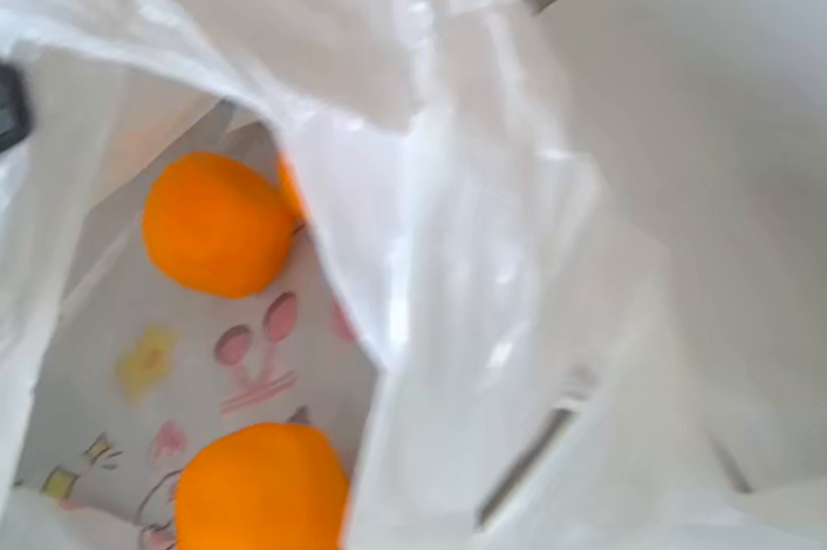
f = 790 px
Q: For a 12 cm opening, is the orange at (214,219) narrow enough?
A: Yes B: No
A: A
